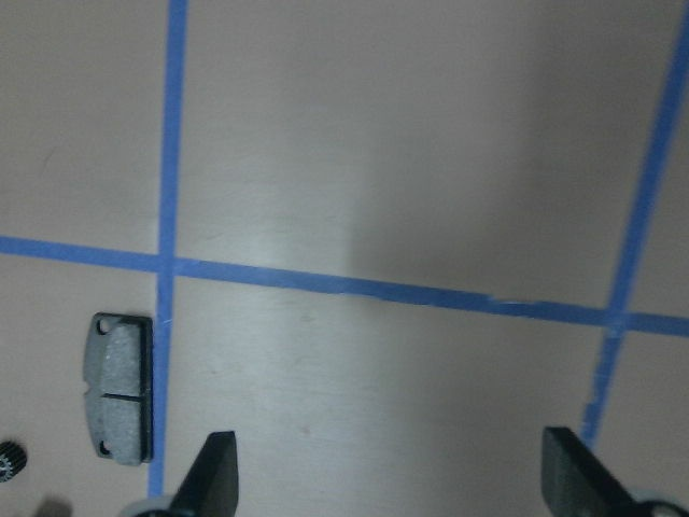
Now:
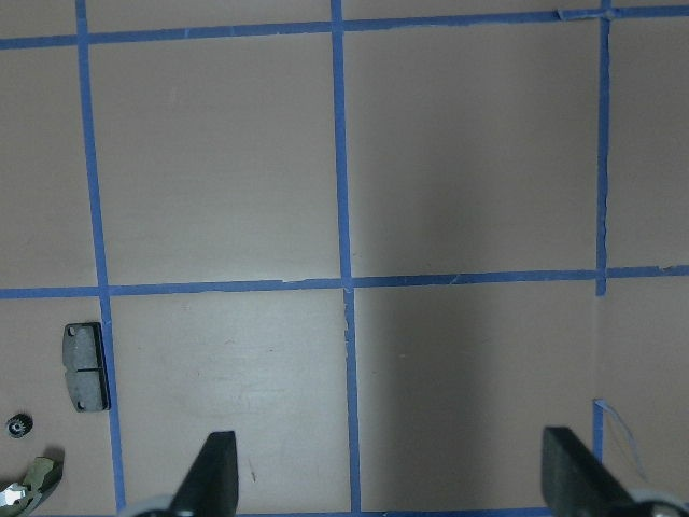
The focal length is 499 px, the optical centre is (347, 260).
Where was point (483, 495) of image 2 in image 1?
out of view
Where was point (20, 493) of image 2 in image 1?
out of view
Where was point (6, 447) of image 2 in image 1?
out of view
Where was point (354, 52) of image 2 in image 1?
out of view
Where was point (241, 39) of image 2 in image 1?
out of view
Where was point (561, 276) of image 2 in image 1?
out of view
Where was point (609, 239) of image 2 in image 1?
out of view
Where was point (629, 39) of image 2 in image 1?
out of view
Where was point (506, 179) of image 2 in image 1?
out of view
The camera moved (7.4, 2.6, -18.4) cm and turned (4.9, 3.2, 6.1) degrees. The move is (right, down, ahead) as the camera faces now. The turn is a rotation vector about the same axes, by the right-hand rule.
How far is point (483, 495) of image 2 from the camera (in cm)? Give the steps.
Same point in image 1: out of view, so can't triangulate
Depth ≈ 49.9 cm
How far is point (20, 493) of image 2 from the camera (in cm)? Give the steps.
Same point in image 1: out of view, so can't triangulate
Depth ≈ 48.2 cm
